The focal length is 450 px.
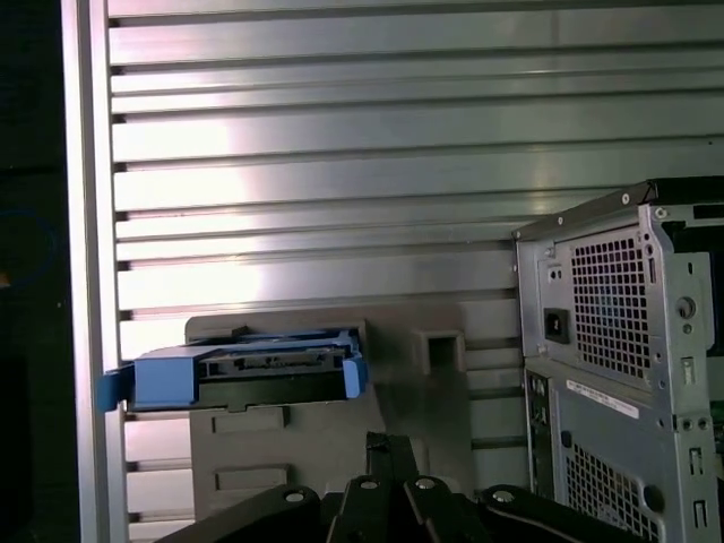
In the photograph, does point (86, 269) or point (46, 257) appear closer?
point (86, 269)

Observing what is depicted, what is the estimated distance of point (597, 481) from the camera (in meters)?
0.251

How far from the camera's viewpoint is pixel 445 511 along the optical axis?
9.6 cm

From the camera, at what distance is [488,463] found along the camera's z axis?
35.6 centimetres

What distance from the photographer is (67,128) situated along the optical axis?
358 millimetres

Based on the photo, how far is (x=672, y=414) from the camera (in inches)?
7.39

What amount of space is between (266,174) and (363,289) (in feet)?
0.398

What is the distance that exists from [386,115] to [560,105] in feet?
0.478

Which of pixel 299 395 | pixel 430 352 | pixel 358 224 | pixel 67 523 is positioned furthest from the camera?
pixel 67 523

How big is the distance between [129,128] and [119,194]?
0.178 ft

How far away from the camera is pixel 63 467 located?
44.68 inches

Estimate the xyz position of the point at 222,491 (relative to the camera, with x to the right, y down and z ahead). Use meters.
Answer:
(-0.106, 0.162, 0.334)

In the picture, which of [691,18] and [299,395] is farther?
[691,18]

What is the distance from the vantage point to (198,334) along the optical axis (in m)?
0.339

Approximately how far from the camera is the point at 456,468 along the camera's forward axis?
0.350m

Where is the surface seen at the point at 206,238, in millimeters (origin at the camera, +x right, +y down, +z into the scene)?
(-126, -31, 359)

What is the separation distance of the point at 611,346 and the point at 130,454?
0.355 meters

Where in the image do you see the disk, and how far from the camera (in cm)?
(244, 373), 20.1 cm
